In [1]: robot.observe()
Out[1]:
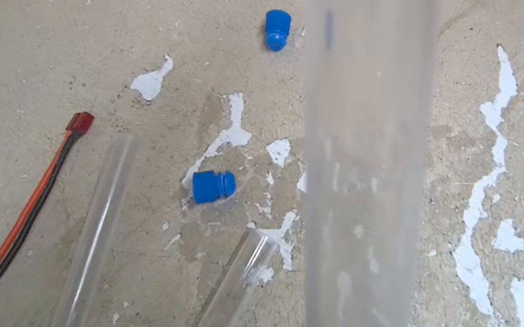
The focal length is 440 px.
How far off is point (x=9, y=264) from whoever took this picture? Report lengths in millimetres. 264
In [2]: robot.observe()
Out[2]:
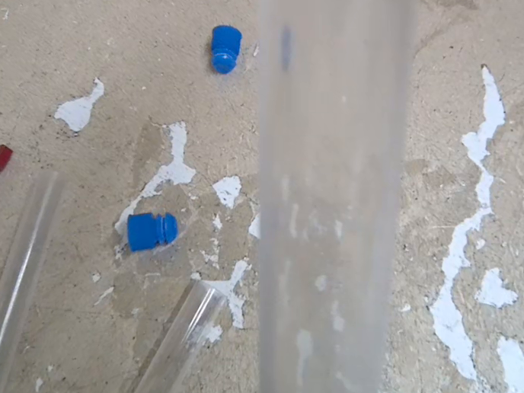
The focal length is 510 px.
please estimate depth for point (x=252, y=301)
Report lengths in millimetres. 233
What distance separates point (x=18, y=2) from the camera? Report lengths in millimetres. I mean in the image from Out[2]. 322
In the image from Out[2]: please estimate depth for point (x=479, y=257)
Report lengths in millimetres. 222
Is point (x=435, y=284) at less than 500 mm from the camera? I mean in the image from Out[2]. Yes.
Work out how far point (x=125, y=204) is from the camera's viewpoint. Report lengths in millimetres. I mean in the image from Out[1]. 267
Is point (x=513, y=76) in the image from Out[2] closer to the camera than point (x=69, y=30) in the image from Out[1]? Yes.
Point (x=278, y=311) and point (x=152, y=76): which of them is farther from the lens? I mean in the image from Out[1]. point (x=152, y=76)
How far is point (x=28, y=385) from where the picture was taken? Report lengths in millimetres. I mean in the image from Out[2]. 237
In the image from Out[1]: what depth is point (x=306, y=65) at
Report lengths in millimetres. 261
